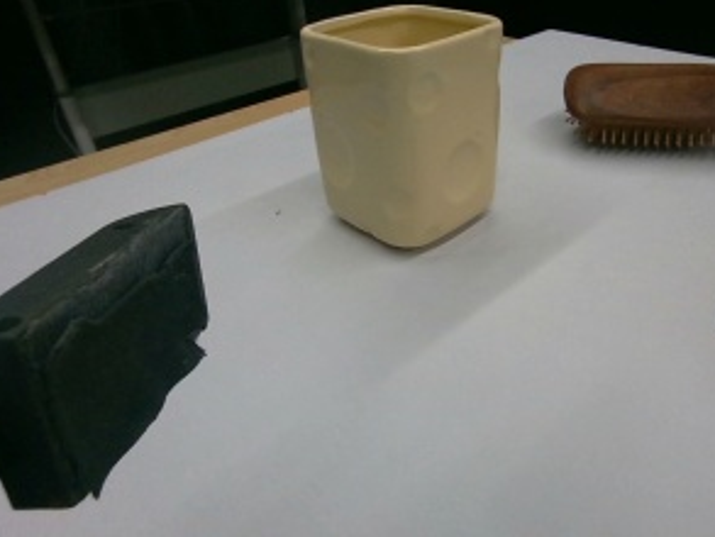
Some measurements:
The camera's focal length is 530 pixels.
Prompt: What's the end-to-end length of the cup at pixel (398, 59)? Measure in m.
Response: 0.139m.

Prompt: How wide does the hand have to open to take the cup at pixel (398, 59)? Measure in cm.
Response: 9.5cm.

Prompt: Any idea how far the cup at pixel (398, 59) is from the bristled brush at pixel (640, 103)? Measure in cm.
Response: 21.8cm.

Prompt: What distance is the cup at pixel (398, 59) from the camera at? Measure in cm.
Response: 22.6cm.

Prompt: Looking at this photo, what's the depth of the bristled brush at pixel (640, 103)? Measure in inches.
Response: 14.6in.

